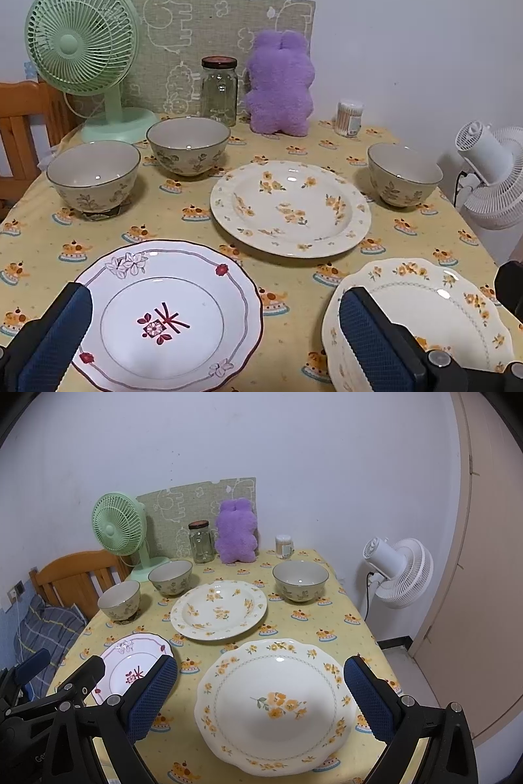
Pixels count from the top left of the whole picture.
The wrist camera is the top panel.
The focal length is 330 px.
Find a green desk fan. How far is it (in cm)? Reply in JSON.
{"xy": [83, 50], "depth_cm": 46.4}
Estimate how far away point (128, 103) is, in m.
0.749
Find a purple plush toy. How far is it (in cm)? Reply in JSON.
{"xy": [281, 88], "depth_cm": 61.5}
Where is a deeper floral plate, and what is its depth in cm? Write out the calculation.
Position in the image: (289, 209)
Edges: (210, 197), (371, 222)
Size in the image = √((371 - 210)² + (222 - 197)²) = 163 px
True size ≈ 20.6 cm
Distance from the camera = focal length · true size / size in the image = 330 · 20.6 / 163 = 41.7 cm
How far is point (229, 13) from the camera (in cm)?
63.0
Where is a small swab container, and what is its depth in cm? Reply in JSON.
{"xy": [349, 118], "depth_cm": 64.8}
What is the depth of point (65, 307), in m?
0.091
